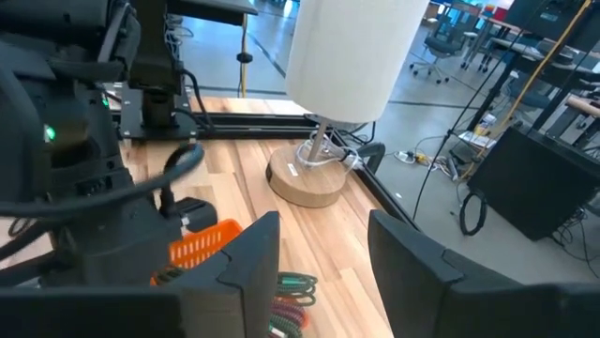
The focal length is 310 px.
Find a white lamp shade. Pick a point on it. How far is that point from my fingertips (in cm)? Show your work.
Where the fingertips would meet: at (327, 222), depth ≈ 10.9 cm
White lamp shade: at (354, 33), depth ≈ 35.0 cm
Forward = object depth - fingertip depth = 35.0 - 10.9 = 24.1 cm
Right of the fingertips ≈ 5.5 cm
Down from the fingertips ≈ -17.7 cm
Distance = √(forward² + right² + down²) = √(24.1² + 5.5² + (-17.7)²) = 30.4 cm
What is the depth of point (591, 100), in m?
2.141
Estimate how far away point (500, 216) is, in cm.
224.1
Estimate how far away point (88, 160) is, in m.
0.197
